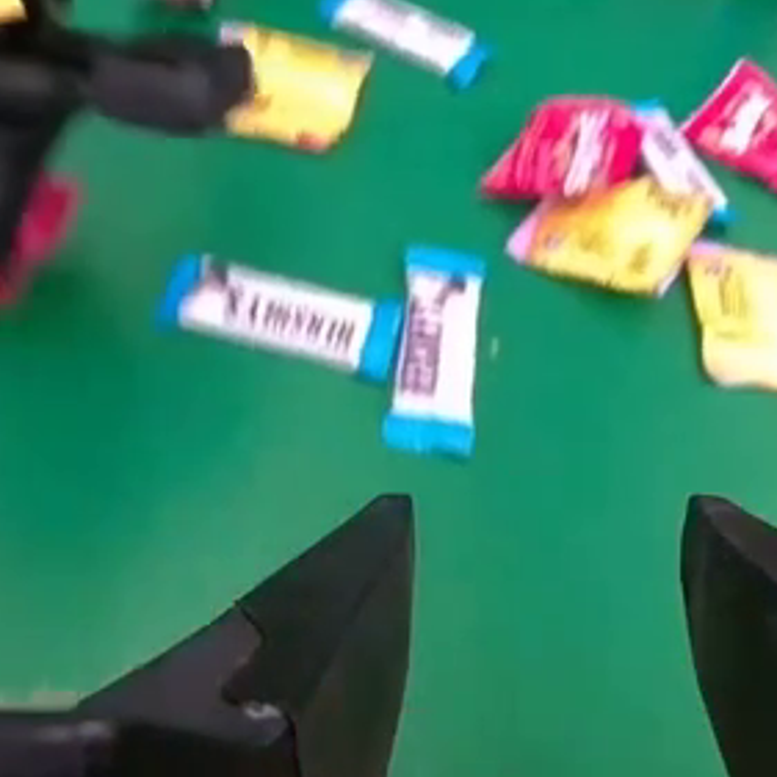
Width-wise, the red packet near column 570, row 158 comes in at 61 mm.
